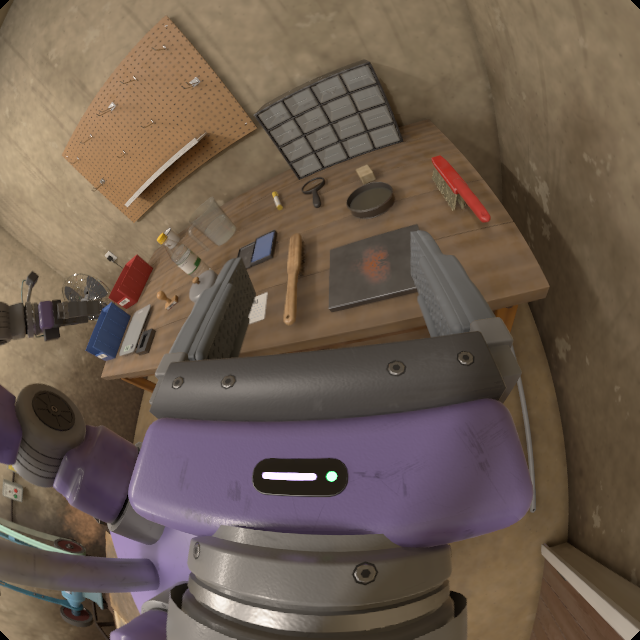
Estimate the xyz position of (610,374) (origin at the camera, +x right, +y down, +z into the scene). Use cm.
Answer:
(78.4, 14.7, 40.7)

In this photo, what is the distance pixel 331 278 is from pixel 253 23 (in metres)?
0.92

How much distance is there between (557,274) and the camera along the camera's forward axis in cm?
67.6

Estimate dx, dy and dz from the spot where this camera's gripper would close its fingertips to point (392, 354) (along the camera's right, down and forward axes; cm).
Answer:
(1.4, 4.1, -8.6)

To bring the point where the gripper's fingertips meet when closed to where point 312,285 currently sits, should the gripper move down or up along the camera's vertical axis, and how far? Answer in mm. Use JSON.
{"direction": "up", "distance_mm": 42}

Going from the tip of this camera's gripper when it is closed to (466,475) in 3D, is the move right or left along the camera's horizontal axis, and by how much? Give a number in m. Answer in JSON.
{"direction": "right", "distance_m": 0.023}

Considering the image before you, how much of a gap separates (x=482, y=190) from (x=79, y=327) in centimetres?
278.9

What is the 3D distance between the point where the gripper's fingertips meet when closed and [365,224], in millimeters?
495

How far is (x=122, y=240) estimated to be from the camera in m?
1.31

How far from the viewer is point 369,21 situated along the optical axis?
463 millimetres

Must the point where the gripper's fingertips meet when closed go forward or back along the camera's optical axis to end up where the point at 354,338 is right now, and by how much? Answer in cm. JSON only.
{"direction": "forward", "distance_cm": 34.3}

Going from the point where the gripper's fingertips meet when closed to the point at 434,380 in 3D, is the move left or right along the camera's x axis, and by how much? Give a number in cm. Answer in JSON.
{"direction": "right", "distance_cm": 2.2}

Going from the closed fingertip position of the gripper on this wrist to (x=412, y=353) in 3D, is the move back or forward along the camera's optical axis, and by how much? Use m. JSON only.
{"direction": "back", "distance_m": 0.087}

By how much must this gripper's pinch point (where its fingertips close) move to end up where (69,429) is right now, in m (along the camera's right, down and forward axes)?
(-0.319, 0.170, 0.063)

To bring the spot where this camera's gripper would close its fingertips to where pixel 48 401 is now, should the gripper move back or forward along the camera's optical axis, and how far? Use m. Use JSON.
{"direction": "forward", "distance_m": 0.059}

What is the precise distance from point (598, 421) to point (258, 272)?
3.682 ft

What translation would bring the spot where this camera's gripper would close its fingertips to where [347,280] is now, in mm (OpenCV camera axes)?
(49, -44, 361)

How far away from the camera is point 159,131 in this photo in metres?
0.78

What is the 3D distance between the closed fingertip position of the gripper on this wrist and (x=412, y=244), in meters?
0.05

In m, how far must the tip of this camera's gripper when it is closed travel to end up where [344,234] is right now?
0.49
